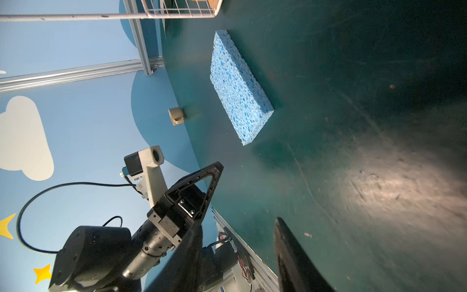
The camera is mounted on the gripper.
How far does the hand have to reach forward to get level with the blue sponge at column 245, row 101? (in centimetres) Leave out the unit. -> 11.8
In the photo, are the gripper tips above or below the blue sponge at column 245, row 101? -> Below.
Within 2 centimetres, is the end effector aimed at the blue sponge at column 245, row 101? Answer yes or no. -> No.
